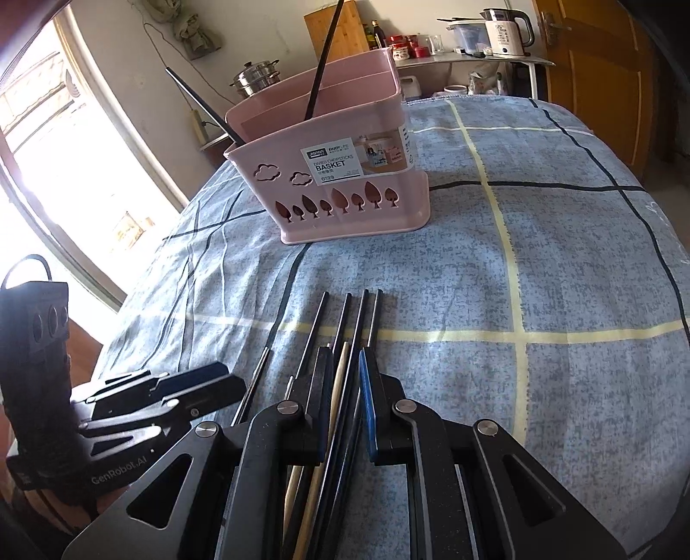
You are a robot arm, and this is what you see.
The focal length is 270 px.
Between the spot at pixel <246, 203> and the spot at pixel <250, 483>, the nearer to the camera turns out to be the spot at pixel <250, 483>.
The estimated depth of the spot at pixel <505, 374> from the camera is 11.8 cm.
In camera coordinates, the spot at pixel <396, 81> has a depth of 13.9 cm.
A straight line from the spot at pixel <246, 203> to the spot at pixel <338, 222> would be 18.9 cm long.
